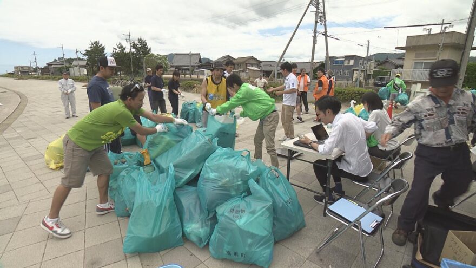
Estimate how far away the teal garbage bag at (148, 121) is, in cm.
419.1
